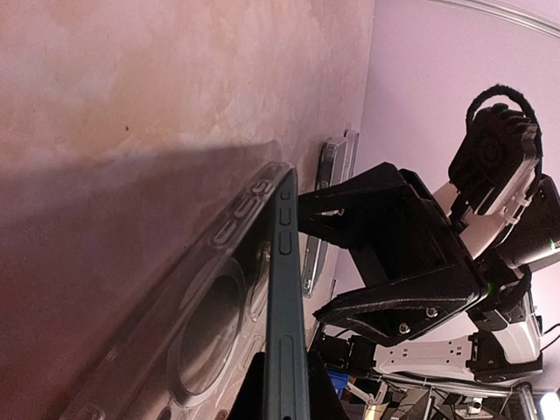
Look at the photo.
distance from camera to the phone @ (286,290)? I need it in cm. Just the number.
8.5
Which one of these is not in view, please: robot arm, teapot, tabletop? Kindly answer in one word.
Teapot
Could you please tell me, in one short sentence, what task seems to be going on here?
A robot seems to be fitting a phone into a clear case.
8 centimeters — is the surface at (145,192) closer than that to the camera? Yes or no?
Yes
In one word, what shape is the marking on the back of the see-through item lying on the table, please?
Circle
